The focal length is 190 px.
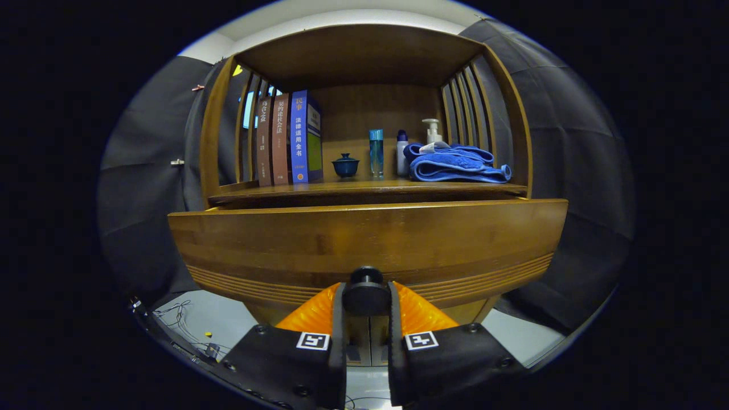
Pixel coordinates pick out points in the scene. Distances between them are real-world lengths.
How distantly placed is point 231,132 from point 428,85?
121.5cm

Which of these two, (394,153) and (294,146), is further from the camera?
(394,153)

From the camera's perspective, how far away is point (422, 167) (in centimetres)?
29.9

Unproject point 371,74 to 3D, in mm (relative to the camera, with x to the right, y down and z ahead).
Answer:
(7, -482, 416)

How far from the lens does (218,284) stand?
16.7 centimetres

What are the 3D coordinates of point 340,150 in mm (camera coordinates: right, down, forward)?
(-99, -243, 601)

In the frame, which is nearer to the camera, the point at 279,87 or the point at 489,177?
the point at 489,177

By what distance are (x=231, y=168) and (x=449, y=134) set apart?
124.9 cm

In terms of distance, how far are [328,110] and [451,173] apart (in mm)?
510

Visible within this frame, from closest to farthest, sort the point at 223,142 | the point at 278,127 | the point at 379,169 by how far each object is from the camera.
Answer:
the point at 278,127 → the point at 379,169 → the point at 223,142

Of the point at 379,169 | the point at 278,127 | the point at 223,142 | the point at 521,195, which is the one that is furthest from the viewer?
the point at 223,142

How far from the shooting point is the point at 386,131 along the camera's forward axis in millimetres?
582

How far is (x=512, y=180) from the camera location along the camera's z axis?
0.264 meters

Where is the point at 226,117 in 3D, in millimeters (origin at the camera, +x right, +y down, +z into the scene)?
(-1008, -772, 853)

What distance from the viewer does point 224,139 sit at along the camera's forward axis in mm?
892

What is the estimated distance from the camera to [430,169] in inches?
11.72

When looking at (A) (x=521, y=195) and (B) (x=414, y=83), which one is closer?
(A) (x=521, y=195)

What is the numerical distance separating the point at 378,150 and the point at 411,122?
0.705 feet

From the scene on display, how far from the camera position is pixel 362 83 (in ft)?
1.602

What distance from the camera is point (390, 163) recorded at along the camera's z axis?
2.023 feet

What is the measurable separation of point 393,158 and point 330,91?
0.362 metres

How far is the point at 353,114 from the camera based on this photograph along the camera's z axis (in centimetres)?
56.1

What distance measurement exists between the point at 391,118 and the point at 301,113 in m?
0.322
